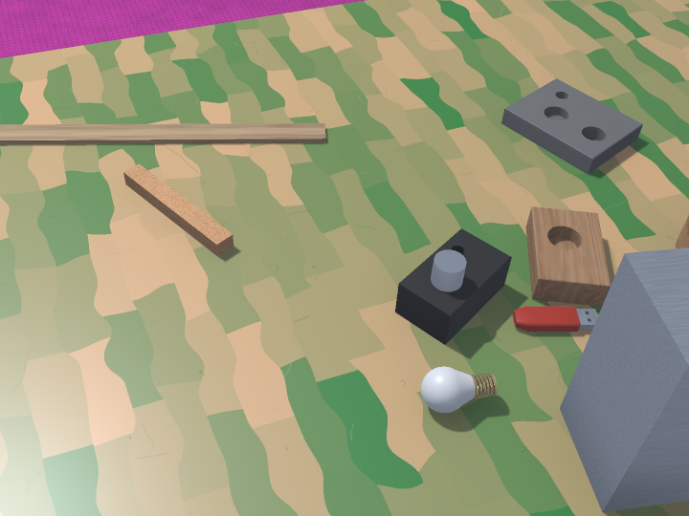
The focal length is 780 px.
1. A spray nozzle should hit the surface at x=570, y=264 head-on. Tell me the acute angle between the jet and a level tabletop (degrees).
about 90°
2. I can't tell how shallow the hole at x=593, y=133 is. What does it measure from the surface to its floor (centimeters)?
about 1.0 cm
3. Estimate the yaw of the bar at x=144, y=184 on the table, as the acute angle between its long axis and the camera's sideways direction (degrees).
about 44°
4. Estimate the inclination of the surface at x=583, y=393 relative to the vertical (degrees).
about 0°
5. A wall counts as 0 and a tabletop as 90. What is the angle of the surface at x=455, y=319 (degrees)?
about 1°
